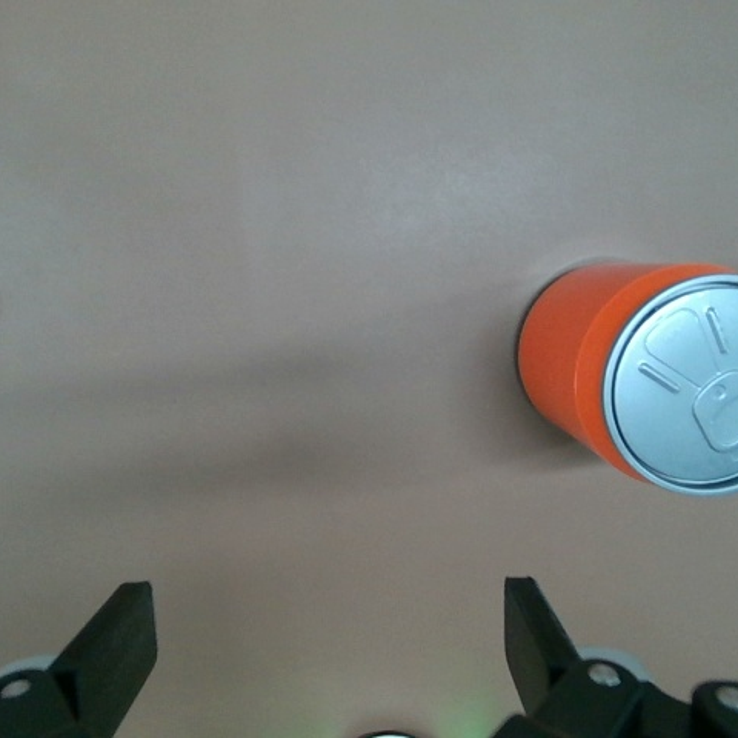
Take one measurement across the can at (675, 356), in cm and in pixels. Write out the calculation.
True span ≈ 16.2 cm
Endpoints: (635, 477), (706, 264)
Apparent span = sqrt((706 - 635)^2 + (477 - 264)^2) = 225 px
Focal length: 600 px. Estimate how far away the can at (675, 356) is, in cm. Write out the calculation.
Depth = focal length * true span / apparent span = 600 * 16.2 / 225 = 43.2 cm
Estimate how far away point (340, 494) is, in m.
0.64
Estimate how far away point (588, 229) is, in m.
0.60
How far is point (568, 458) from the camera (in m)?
0.64
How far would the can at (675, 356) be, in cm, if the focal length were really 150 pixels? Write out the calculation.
Depth = focal length * true span / apparent span = 150 * 16.2 / 225 = 10.8 cm
